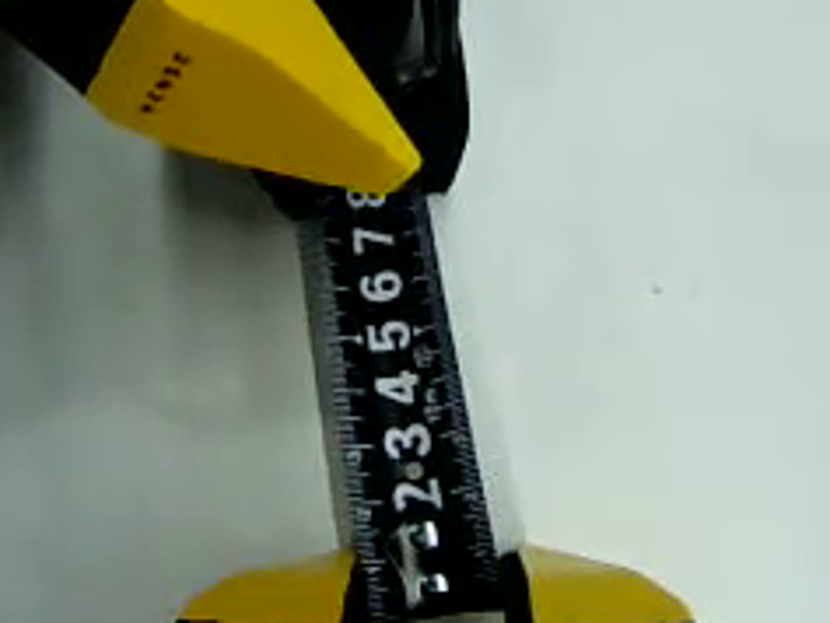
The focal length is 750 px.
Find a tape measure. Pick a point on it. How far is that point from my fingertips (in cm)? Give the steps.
Where the fingertips would meet: pixel (434, 546), depth ≈ 12.5 cm
Tape measure: pixel (397, 414), depth ≈ 12.1 cm
Forward = object depth - fingertip depth = 12.1 - 12.5 = -0.4 cm
Right of the fingertips ≈ -0.7 cm
Down from the fingertips ≈ -2.7 cm
Total distance = √(forward² + right² + down²) = √((-0.4)² + (-0.7)² + (-2.7)²) = 2.8 cm
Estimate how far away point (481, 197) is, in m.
0.15
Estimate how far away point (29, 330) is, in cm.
14.7
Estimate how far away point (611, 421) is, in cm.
13.3
